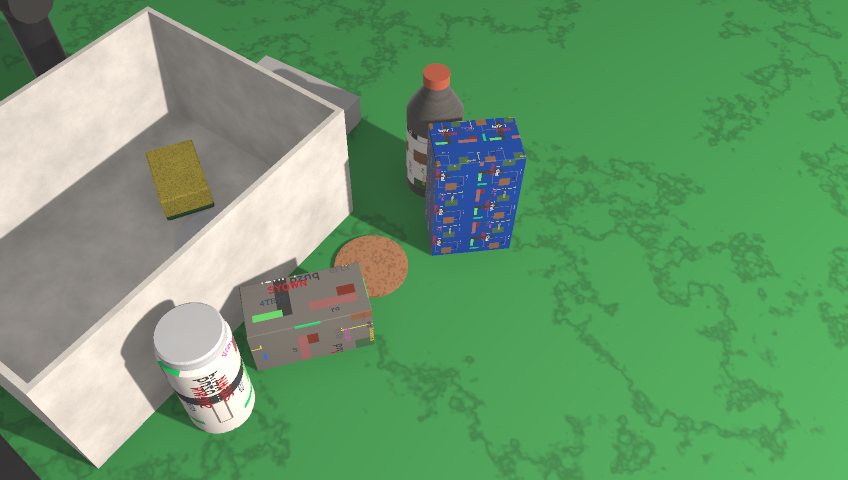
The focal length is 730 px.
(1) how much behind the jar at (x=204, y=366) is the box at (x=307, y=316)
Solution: About 10.5 cm
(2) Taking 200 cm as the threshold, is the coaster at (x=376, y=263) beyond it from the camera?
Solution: No
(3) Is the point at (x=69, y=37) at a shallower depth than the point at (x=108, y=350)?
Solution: No
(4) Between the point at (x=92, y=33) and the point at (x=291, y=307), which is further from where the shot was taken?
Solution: The point at (x=92, y=33)
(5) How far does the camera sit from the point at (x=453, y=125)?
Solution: About 78.2 cm
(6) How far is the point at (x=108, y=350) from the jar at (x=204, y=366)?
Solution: About 8.7 cm
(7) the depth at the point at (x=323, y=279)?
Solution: About 76.5 cm
